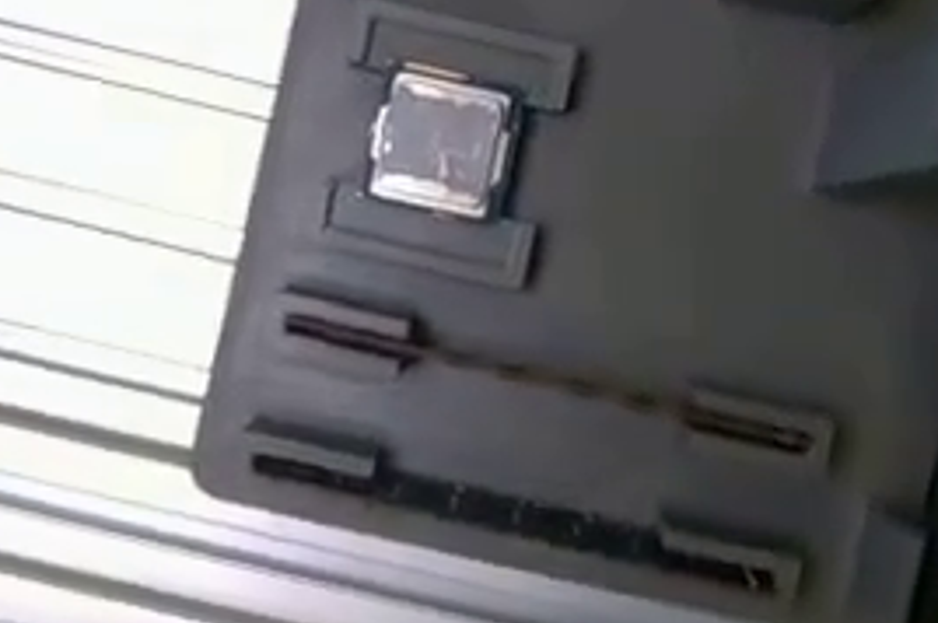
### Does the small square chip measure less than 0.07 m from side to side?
yes

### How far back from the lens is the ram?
0.363 m

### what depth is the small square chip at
0.352 m

